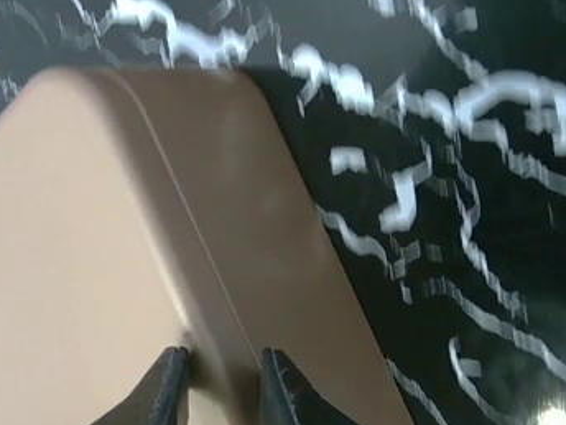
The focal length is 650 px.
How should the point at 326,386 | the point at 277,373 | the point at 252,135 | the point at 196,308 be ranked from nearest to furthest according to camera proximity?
1. the point at 277,373
2. the point at 196,308
3. the point at 326,386
4. the point at 252,135

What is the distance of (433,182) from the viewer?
0.577 ft

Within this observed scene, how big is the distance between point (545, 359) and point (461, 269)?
3.1 cm

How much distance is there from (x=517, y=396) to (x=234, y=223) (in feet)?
0.287

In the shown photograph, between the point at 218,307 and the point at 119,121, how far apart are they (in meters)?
0.051

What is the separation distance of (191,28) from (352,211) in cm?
8.2

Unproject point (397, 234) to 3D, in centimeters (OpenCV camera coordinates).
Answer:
(3.2, 0.7, 18.4)

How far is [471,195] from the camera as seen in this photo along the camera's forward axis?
0.170 m

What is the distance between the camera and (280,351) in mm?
147

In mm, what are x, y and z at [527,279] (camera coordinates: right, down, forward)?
(61, 17, 165)

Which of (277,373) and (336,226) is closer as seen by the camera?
(277,373)

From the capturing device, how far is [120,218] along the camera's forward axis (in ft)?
0.511

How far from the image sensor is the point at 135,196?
0.500 ft

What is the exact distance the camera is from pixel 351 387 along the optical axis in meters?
0.175

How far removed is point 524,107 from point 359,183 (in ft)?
0.158

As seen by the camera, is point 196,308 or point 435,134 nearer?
point 196,308

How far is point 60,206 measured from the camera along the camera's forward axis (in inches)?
6.66

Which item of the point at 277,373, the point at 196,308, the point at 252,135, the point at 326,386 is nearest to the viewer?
the point at 277,373

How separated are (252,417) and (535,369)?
7.5 centimetres

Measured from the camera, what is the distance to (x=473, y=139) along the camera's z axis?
0.552ft

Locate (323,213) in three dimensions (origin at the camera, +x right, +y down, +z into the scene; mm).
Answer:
(12, 1, 197)

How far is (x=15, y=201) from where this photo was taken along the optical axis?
0.592ft
